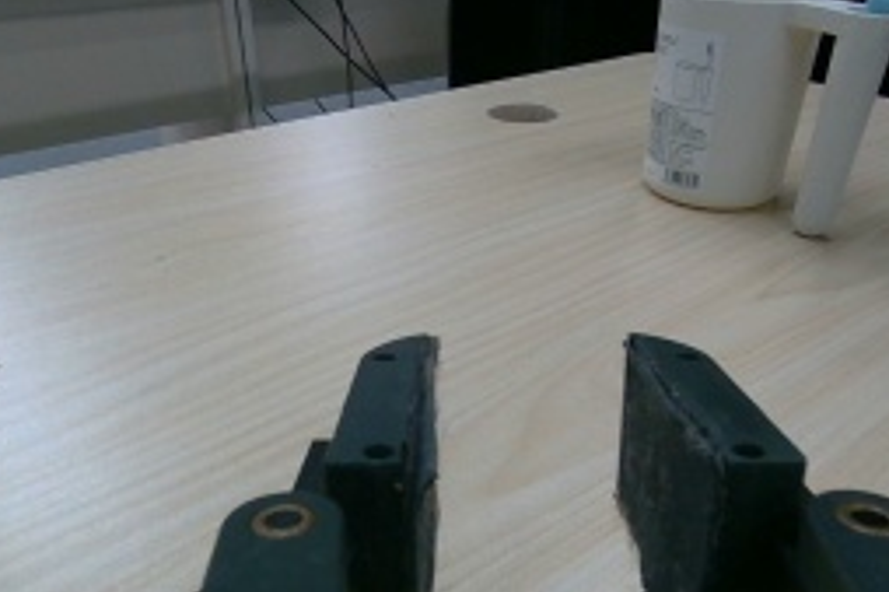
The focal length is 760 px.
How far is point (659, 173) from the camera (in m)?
0.383
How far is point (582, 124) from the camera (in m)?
0.510
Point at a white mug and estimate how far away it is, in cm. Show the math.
Location: (740, 26)
Endpoints: (656, 72), (863, 125)
Span in the image = √((863 − 656)² + (125 − 72)²) = 214 px
Real span ≈ 9.4 cm
Distance = focal length × real span ÷ span in the image = 760 × 9.4 ÷ 214 = 33.4 cm
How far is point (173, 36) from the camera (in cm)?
154.5
